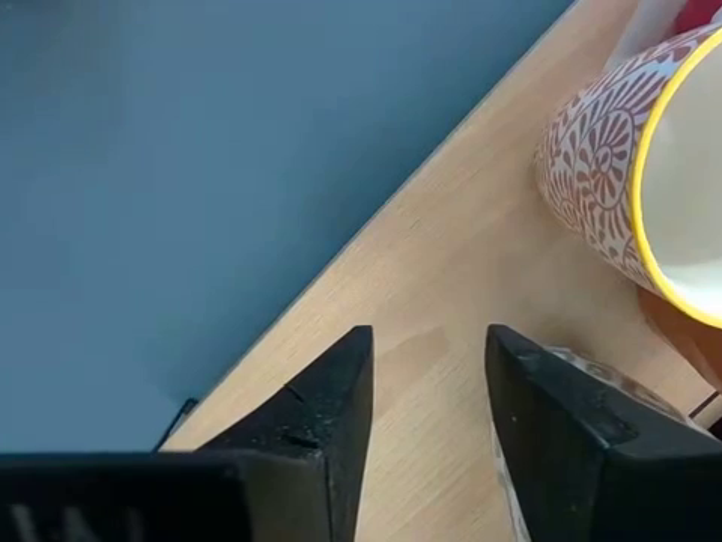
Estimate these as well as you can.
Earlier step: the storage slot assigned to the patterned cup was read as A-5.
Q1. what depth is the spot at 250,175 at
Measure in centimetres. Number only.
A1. 26.7

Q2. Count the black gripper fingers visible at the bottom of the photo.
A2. Two fingers

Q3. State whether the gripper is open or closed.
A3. Open

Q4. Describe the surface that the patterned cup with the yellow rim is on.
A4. It is on a light brown wooden surface.

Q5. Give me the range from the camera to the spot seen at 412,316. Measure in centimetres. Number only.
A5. 24.3

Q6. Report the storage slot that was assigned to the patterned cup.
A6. The patterned cup was assigned to storage slot A-5.

